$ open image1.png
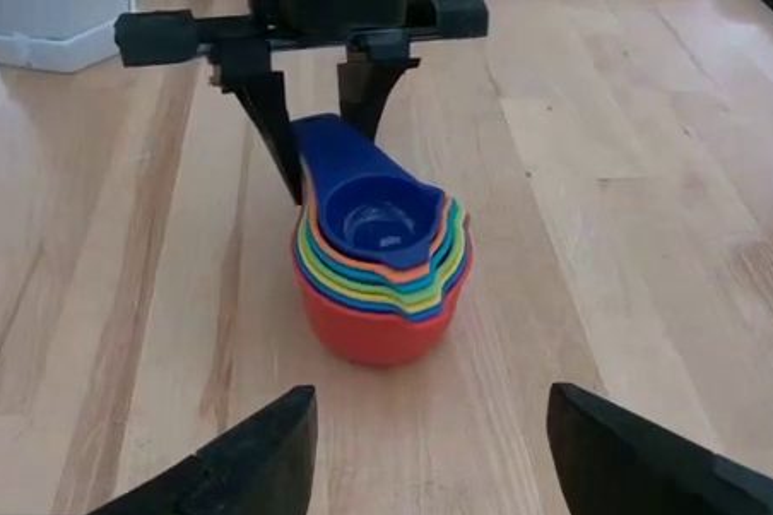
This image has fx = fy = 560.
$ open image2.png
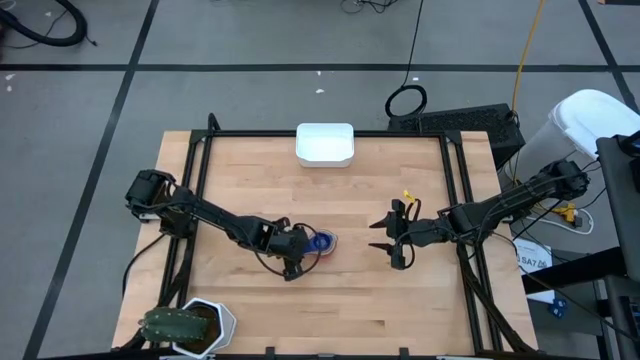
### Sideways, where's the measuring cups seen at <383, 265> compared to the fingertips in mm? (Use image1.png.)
8 millimeters left.

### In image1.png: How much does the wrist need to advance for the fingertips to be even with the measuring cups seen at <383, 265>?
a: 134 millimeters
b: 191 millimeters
a

